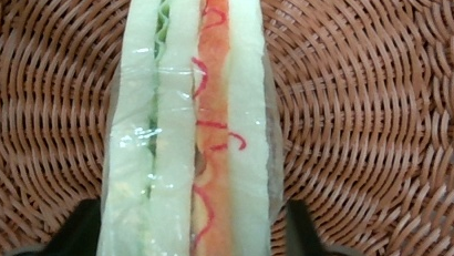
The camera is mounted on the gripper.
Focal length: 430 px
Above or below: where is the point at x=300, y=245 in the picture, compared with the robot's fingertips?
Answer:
below
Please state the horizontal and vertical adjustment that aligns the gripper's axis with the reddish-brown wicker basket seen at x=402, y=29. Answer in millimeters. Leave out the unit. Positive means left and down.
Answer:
[-95, -68]
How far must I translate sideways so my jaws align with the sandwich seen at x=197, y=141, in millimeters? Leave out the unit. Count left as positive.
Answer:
-3
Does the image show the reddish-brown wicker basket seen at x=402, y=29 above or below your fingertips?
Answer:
above
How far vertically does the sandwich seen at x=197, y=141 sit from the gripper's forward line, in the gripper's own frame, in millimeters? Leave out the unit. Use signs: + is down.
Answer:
-39
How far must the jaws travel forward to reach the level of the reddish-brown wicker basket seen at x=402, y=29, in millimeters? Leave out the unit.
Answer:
52
